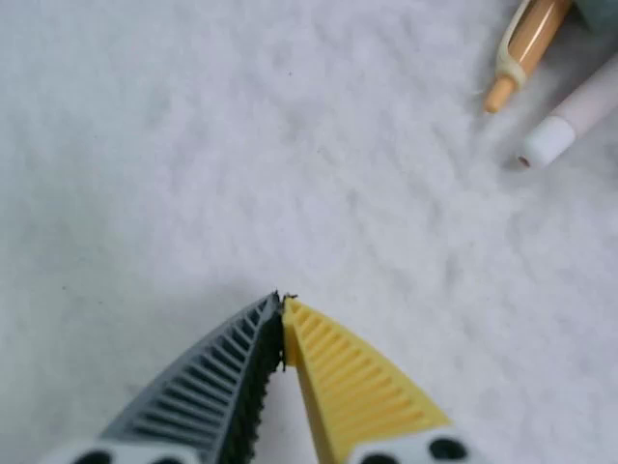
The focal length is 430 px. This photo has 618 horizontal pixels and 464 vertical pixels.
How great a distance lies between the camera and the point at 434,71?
178 millimetres

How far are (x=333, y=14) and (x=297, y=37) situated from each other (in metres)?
0.018

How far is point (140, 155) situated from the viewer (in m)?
0.196

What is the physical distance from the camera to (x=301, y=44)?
0.189 m

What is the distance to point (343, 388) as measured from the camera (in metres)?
0.097

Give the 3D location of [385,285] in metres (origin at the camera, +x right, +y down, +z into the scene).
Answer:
(0.029, 0.020, 0.170)

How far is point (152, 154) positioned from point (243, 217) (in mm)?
52

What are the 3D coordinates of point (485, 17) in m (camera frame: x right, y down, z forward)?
(0.071, -0.088, 0.177)

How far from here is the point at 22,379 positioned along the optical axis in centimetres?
18.4

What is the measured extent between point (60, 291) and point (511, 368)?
0.616 ft

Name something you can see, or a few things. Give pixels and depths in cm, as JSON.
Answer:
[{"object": "tan pen", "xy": [526, 49], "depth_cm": 16.4}, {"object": "white pen", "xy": [578, 113], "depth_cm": 15.7}]

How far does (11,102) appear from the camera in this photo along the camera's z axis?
7.93 inches

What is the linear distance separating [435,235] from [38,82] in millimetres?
193

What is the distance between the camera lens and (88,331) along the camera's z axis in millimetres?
188

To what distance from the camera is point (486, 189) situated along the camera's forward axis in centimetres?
16.9
